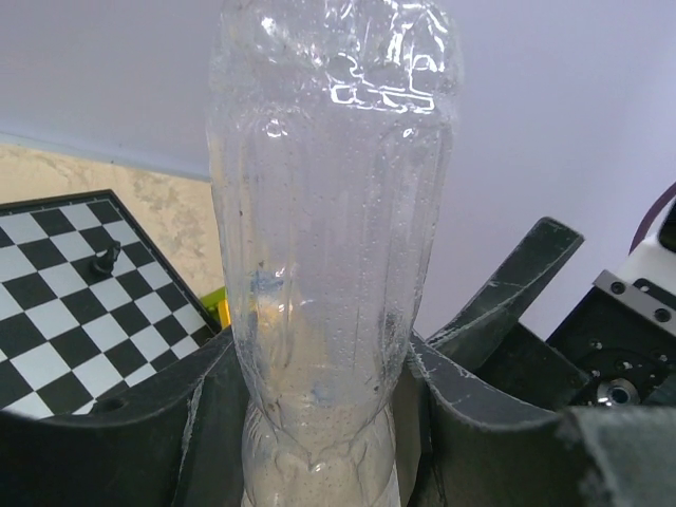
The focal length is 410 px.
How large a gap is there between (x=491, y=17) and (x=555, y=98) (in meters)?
0.162

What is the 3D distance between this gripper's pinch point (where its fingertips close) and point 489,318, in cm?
7.3

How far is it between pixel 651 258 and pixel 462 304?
19.57 inches

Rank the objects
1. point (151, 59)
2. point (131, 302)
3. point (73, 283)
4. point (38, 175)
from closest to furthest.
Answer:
point (73, 283), point (131, 302), point (38, 175), point (151, 59)

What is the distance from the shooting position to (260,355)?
0.301ft

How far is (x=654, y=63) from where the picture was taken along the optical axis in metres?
0.537

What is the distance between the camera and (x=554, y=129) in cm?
60.6

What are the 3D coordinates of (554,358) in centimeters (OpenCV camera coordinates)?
(9.5, 4.6, 18.6)

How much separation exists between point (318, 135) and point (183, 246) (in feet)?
2.020

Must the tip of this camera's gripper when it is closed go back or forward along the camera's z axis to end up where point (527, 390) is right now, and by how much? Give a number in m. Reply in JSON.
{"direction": "forward", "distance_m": 0.041}

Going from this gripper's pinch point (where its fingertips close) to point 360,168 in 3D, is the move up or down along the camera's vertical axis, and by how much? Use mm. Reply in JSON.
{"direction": "up", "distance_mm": 41}

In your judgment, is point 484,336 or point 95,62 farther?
point 95,62

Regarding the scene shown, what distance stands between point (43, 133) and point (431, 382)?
2.174 ft

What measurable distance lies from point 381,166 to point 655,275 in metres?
0.168

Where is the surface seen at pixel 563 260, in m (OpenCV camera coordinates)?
(0.099, 0.002, 0.186)

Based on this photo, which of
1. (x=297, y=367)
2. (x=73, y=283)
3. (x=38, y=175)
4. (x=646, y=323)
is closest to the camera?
(x=297, y=367)

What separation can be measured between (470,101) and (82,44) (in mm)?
546

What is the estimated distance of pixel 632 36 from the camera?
1.796ft

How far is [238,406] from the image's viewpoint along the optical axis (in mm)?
110

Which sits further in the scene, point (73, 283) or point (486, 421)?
point (73, 283)

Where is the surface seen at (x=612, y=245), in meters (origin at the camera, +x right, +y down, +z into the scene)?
(0.375, -0.016, 0.572)

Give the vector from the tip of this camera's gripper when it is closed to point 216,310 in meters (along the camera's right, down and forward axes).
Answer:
(-0.170, 0.049, 0.421)

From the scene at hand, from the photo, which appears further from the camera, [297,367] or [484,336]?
[484,336]

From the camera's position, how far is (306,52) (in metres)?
0.076

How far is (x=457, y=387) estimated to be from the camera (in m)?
0.084

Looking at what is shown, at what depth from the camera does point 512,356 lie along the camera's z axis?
19.7 cm

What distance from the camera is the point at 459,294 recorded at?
2.209ft
